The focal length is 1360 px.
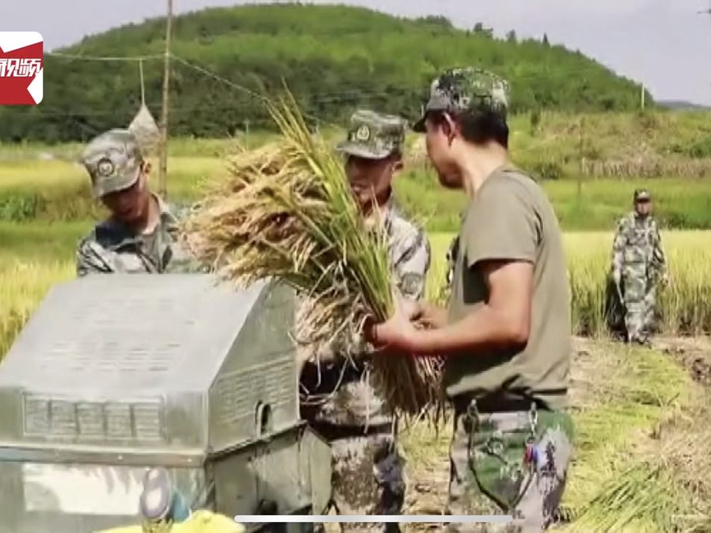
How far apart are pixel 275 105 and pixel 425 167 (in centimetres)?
60

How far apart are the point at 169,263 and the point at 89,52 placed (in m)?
1.67

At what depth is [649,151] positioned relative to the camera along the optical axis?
503cm

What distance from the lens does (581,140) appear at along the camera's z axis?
16.5ft

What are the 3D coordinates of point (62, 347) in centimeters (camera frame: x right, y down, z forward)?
(-63, 18, 296)

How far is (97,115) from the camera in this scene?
17.0ft

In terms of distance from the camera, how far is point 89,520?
2.81 meters

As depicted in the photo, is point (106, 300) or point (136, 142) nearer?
point (106, 300)

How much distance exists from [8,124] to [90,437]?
2.60 m

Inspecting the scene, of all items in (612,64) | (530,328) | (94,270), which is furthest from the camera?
(612,64)

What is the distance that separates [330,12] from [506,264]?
2.61 metres

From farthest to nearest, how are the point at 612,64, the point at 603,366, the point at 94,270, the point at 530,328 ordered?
the point at 603,366 → the point at 612,64 → the point at 94,270 → the point at 530,328

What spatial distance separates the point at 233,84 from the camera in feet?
16.6

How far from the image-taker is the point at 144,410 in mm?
2798

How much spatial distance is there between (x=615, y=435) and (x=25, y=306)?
2.36m

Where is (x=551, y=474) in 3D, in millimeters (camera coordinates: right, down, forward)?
(390, 414, 2713)

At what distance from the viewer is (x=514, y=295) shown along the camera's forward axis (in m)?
2.54

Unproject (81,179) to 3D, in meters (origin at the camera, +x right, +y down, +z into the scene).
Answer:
(-1.06, -0.34, 5.29)

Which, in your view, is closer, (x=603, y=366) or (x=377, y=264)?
(x=377, y=264)

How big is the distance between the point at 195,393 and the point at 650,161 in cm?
277

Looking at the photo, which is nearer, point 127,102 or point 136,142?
point 136,142

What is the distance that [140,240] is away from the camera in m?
3.67

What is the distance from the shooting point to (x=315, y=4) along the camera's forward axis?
5.00m
